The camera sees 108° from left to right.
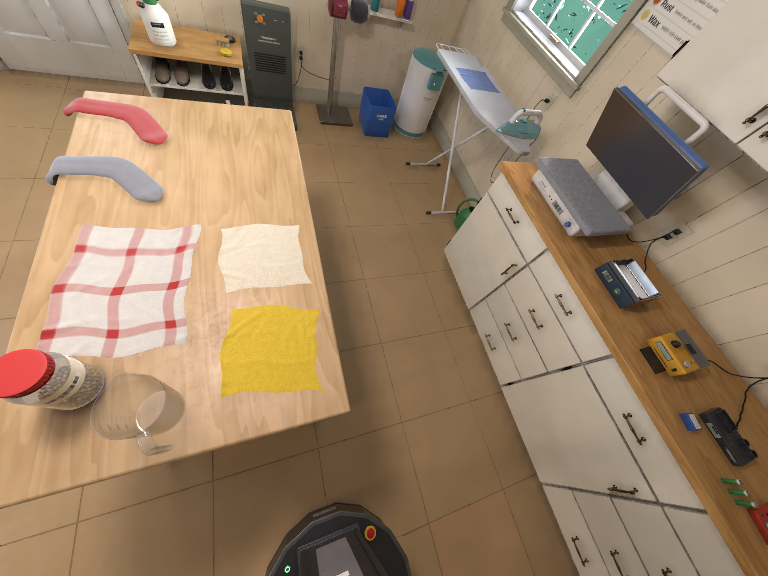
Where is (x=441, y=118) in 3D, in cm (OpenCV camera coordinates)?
(61.8, -182.0, 299.7)

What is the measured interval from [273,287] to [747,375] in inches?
77.27

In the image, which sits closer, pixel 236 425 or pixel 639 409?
pixel 236 425

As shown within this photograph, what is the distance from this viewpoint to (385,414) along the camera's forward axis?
1609mm

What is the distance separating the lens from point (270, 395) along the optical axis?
0.745m

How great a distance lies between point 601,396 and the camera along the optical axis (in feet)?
3.907

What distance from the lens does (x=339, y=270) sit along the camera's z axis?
6.496ft

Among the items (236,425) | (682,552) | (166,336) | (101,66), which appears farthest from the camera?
(101,66)

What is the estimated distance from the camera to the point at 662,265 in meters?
1.412

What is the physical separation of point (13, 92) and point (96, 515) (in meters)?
2.868

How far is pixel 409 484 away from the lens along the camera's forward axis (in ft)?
4.843

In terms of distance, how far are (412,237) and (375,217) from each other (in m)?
0.347

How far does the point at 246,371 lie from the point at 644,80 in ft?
7.190

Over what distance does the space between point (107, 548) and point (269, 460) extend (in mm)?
627

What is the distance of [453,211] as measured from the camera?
2548 millimetres

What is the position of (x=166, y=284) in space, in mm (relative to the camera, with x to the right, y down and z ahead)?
(-631, -10, 810)

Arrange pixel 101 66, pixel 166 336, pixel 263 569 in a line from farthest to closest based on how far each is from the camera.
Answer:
pixel 101 66
pixel 263 569
pixel 166 336

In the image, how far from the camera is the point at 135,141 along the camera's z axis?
1016 millimetres

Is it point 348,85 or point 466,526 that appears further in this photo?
point 348,85

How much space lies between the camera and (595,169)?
1649mm

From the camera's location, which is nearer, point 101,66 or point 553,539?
point 553,539

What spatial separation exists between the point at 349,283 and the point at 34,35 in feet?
9.209

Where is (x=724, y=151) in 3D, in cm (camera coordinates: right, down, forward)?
(143.7, -57.6, 117.8)
